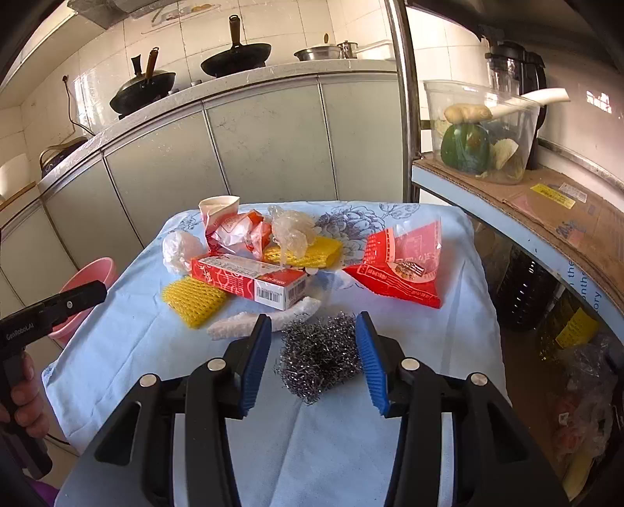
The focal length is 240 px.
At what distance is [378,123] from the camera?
82.9 centimetres

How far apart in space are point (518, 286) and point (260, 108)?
926 mm

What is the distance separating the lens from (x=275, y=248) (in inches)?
10.90

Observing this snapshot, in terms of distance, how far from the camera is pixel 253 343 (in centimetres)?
9.3

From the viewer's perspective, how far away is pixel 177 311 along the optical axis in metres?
0.234

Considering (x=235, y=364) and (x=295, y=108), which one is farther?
(x=295, y=108)

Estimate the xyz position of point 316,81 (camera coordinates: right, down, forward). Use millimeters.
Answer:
(13, -606, 669)

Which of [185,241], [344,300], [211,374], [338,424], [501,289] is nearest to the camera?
[211,374]

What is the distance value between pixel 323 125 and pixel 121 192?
76.5 centimetres

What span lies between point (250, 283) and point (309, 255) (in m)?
0.067

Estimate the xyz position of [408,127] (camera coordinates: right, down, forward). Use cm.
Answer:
(18.4, -24.8, 38.5)

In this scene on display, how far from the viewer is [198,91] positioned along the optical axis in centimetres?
55.3

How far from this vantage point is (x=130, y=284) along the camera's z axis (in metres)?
0.301

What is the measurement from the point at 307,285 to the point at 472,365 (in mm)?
178

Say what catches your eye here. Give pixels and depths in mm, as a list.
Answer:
- steel scourer [318, 361]: 147 mm

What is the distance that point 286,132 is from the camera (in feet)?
2.442

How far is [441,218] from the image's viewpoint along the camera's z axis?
0.908 feet

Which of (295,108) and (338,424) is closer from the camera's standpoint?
(338,424)
